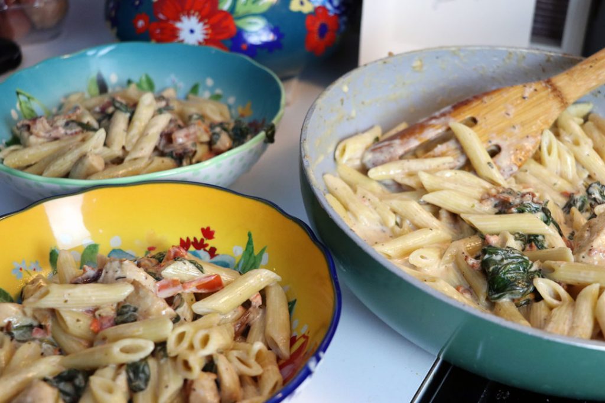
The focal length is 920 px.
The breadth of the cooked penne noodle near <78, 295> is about 11 millimeters.
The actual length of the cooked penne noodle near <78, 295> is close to 52 millimeters.
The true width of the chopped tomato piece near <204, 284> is 8 millimeters.
